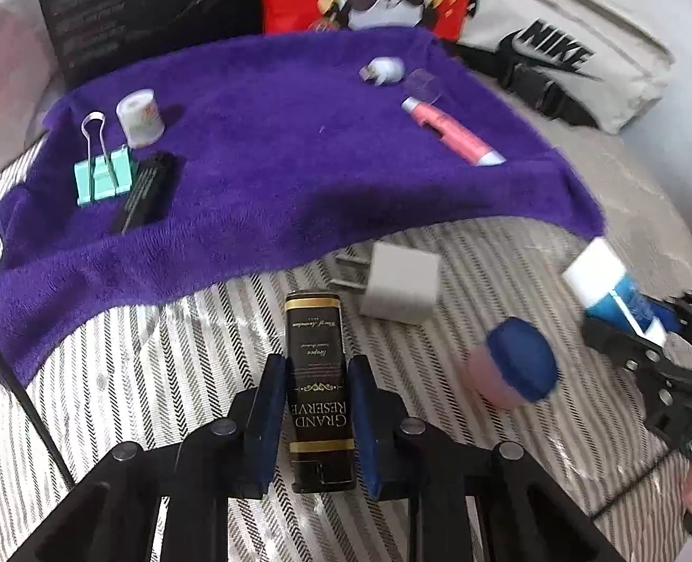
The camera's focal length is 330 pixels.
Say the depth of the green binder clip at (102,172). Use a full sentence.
The distance between the lens and the green binder clip at (102,172) is 14.9 cm.
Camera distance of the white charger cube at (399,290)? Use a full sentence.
The distance between the lens and the white charger cube at (399,290) is 12.6 cm.
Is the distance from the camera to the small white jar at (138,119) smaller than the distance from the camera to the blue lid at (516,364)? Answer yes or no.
No.
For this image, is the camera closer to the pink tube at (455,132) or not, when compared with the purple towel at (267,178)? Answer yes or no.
No.
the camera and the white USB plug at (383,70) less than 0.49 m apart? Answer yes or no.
Yes.
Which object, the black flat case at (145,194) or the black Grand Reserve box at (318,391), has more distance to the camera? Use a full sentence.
Out of the black flat case at (145,194) and the black Grand Reserve box at (318,391), the one further from the camera is the black flat case.
